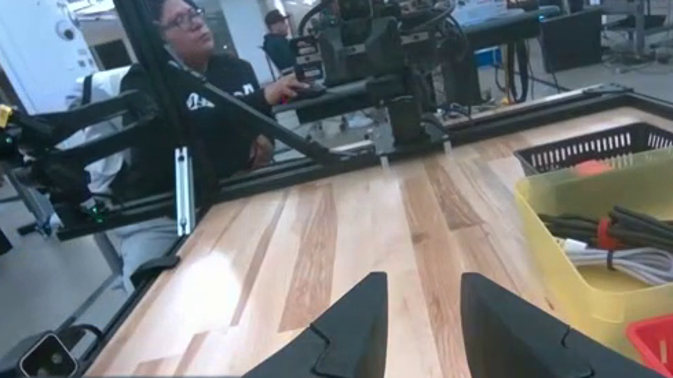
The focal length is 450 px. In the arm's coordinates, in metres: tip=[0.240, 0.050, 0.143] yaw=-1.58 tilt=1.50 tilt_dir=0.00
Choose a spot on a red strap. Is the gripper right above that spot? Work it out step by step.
Red strap: pixel (606, 242)
Spot straight below the gripper: below the image
Gap right in the image ≈ 0.146 m
Gap up in the image ≈ 0.228 m
Image right, in the arm's axes = (cos(yaw), sin(yaw)) = (cos(-1.58), sin(-1.58)) = (-0.009, -1.000)
Image up, in the arm's axes = (-sin(yaw), cos(yaw)) = (1.000, -0.009)
Move = gap right · image right + gap up · image up = 0.146 · (-0.009, -1.000) + 0.228 · (1.000, -0.009) = (0.227, -0.148) m
Goal = tip + move = (0.240, 0.050) + (0.227, -0.148) = (0.467, -0.098) m
Length of the move = √(0.227² + (-0.148)²) = 0.271 m
Lined up (within 0.02 m)? 0.271 ≥ 0.02, so no
